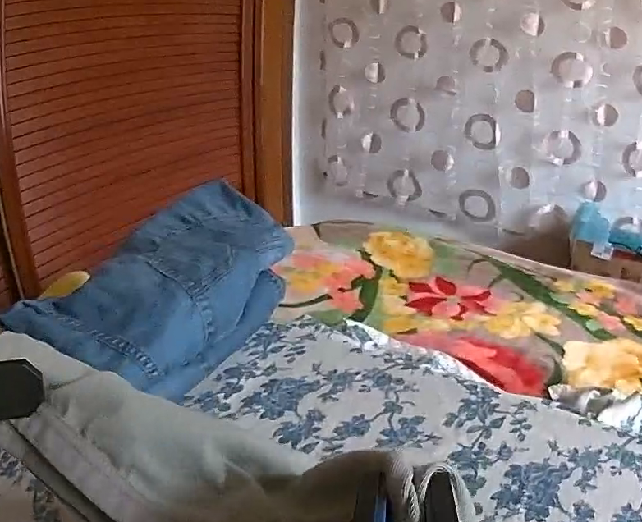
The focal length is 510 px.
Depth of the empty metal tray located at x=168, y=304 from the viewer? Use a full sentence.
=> I can't spot any empty metal tray.
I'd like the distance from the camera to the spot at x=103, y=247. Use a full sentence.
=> Seen from the camera, the spot at x=103, y=247 lies at a depth of 1011 mm.
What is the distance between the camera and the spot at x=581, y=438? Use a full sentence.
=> In this image, the depth of the spot at x=581, y=438 is roughly 445 mm.
